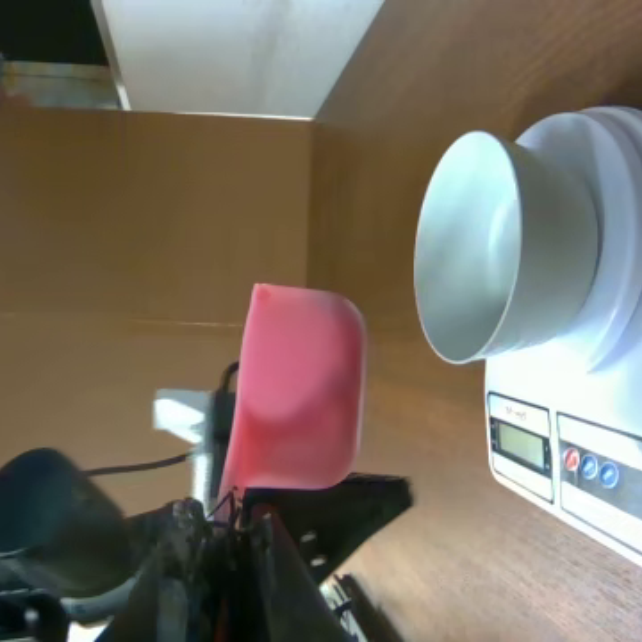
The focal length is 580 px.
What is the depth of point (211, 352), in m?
1.123
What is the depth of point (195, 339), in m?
1.122
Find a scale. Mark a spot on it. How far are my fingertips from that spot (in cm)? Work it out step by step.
Where the fingertips would meet: at (236, 532), depth ≈ 9.5 cm
Scale: at (589, 393), depth ≈ 28.9 cm
Forward = object depth - fingertip depth = 28.9 - 9.5 = 19.4 cm
Right of the fingertips ≈ 17.7 cm
Down from the fingertips ≈ 0.2 cm
Total distance = √(forward² + right² + down²) = √(19.4² + 17.7² + 0.2²) = 26.3 cm
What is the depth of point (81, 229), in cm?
111.5
